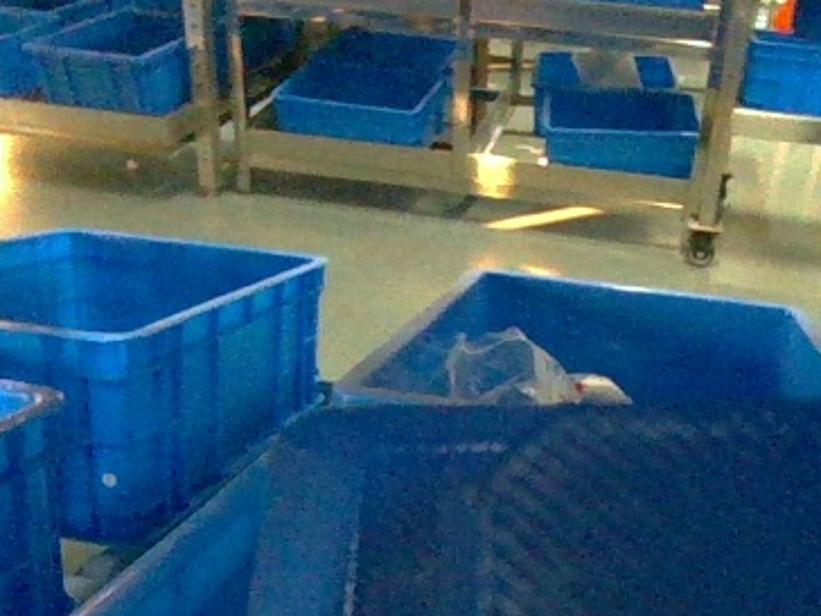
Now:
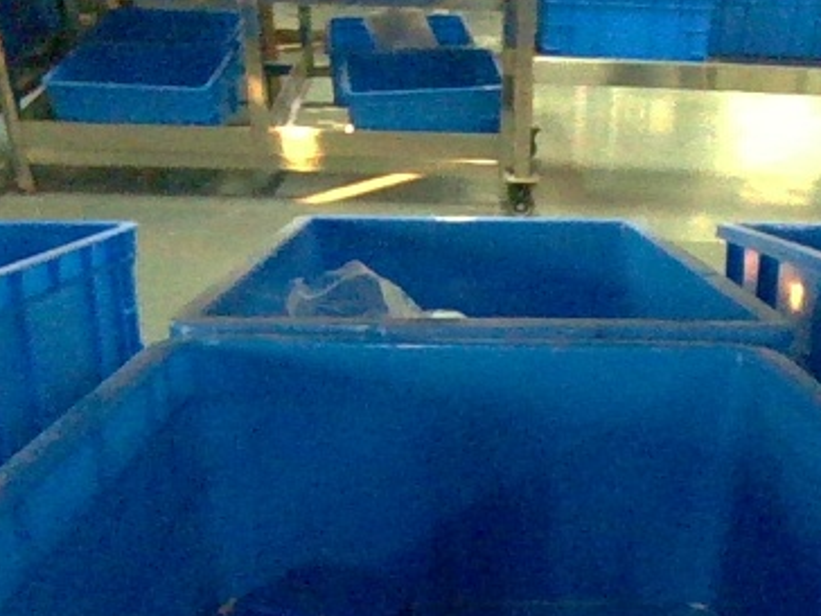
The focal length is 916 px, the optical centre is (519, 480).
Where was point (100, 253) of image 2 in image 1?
[291, 288]
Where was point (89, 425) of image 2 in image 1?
[248, 495]
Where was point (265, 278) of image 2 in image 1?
[432, 332]
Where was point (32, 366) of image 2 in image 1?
[218, 390]
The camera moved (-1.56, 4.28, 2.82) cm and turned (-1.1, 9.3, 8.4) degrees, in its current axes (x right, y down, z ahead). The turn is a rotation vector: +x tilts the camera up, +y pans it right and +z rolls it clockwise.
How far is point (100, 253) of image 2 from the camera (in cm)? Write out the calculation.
Match in image 1: (291, 288)
Lens distortion: small
With the camera's turn undone = (291, 288) rotated by (1.1, -9.3, -8.4) degrees = (95, 307)
Shift in y = 307 - 253 = 54 px
Pixels from centre = 307 - 480 = -173 px
Depth = (focal length * move down - pixels from centre * move ahead) / shift = (916 * 4.28 - (-173) * 2.82) / 54 = (3920.48 - (-487.86)) / 54 = 4408.34 / 54 = 81.6 cm
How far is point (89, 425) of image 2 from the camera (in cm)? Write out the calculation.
Match in image 1: (248, 495)
Lens distortion: small
With the camera's turn undone = (248, 495) rotated by (1.1, -9.3, -8.4) degrees = (82, 531)
Shift in y = 531 - 425 = 106 px
Pixels from centre = 531 - 480 = 51 px
Depth = (focal length * move down - pixels from centre * move ahead) / shift = (916 * 4.28 - 51 * 2.82) / 106 = (3920.48 - 143.82) / 106 = 3776.66 / 106 = 35.6 cm
